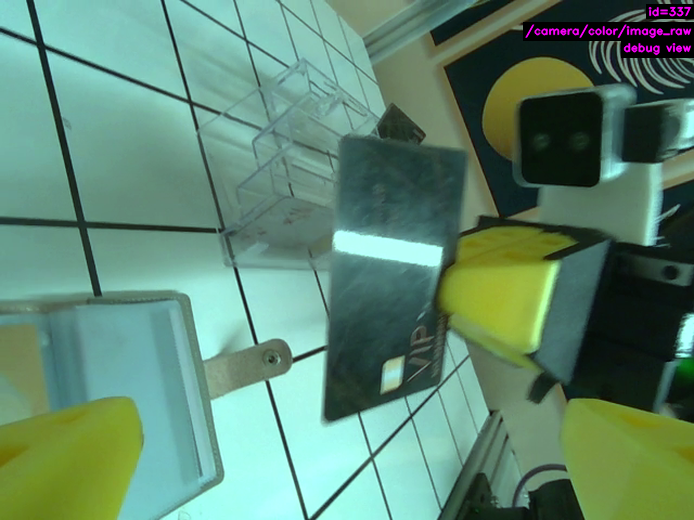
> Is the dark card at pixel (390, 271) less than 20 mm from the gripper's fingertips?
no
